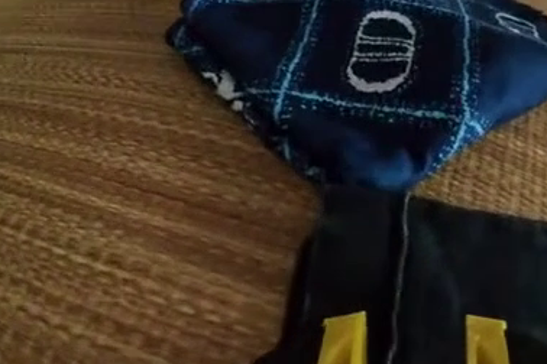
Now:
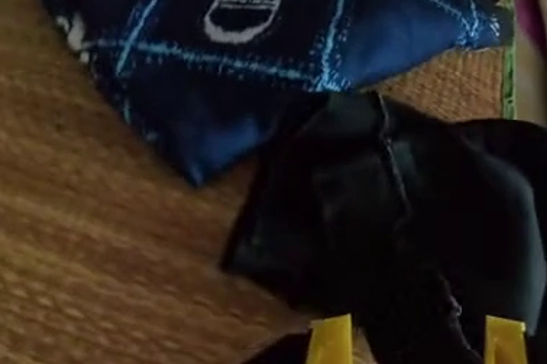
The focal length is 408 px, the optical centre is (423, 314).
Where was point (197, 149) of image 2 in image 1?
[361, 181]
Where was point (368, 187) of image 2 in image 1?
moved
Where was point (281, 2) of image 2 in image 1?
[413, 54]
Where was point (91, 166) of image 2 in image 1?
[256, 199]
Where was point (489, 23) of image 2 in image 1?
out of view
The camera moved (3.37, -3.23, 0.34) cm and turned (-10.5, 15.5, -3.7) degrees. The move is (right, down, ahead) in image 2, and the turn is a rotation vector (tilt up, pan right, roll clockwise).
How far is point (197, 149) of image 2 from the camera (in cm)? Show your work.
Match in image 1: (361, 181)
Lens distortion: too large to triangulate
Depth by eye: about 19.3 cm
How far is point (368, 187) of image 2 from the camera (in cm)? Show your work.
Match in image 1: it moved, so can't triangulate
Depth by eye: about 22.9 cm
